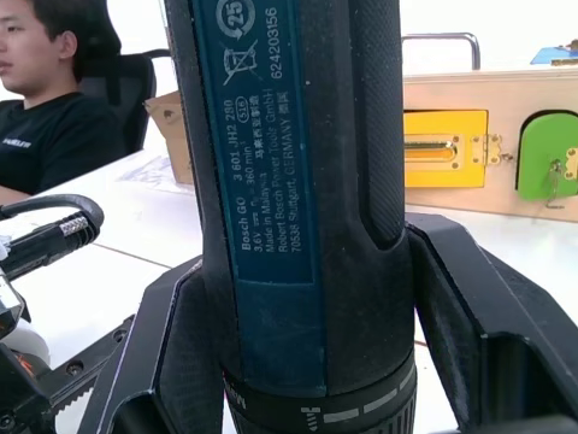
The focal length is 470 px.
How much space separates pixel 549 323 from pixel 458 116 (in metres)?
0.36

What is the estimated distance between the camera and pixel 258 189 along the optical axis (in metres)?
0.07

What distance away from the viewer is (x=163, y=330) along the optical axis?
2.79 inches

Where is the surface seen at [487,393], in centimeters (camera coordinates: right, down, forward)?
(2.6, 2.3, 6.3)

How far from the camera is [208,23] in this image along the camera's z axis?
0.06m

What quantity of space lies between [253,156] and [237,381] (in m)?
0.04

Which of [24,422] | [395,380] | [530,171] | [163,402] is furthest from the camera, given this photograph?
[530,171]

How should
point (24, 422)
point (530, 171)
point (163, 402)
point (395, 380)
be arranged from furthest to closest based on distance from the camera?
point (530, 171) > point (24, 422) > point (395, 380) > point (163, 402)

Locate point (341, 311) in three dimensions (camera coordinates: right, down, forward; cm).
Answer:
(0.8, 1.5, 7.4)

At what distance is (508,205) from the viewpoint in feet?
1.34

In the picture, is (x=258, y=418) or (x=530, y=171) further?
(x=530, y=171)

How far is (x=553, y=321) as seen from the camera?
2.53 inches

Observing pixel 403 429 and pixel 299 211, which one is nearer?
pixel 299 211

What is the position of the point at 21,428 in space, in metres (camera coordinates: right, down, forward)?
(-0.077, 0.061, 0.128)

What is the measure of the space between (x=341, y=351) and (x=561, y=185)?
371mm

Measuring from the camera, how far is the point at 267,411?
0.08 meters

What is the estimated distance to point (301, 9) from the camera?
0.06 metres

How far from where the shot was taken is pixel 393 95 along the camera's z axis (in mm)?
70

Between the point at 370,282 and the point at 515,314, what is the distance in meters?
0.02

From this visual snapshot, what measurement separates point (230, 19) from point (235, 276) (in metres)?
0.04

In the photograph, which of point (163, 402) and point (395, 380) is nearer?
point (163, 402)

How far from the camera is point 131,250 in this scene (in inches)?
15.05
